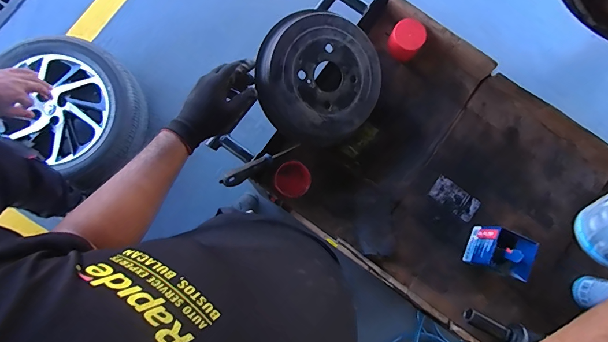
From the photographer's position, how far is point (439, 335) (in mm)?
1468

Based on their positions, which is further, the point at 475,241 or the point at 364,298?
the point at 364,298

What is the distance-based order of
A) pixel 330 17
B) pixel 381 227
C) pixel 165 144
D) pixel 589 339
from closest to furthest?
1. pixel 589 339
2. pixel 165 144
3. pixel 330 17
4. pixel 381 227

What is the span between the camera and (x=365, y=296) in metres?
1.429

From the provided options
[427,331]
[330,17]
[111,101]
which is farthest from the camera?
[427,331]

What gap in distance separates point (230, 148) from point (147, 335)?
1.599ft

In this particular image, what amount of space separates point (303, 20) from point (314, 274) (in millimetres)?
426

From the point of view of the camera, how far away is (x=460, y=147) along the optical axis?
2.362 feet

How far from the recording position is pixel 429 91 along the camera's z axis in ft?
2.422

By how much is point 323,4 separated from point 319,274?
0.573 meters

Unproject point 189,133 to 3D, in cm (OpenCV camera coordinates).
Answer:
(-17.7, -5.9, 54.9)

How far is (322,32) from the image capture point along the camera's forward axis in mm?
616

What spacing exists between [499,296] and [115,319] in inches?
28.20

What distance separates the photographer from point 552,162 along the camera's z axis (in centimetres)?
71.4

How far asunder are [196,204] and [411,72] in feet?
3.048

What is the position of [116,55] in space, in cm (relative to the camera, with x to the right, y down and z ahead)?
(-81.5, -50.4, 153.8)

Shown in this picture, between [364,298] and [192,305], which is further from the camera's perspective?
[364,298]

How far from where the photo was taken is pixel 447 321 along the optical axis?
0.640 metres

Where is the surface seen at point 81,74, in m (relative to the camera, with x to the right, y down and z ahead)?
(-0.855, -0.369, 1.358)

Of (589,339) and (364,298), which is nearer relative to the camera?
(589,339)

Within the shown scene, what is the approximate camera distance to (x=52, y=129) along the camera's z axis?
1321mm

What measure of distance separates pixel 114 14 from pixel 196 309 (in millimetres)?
1735

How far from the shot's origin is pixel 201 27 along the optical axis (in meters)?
1.625
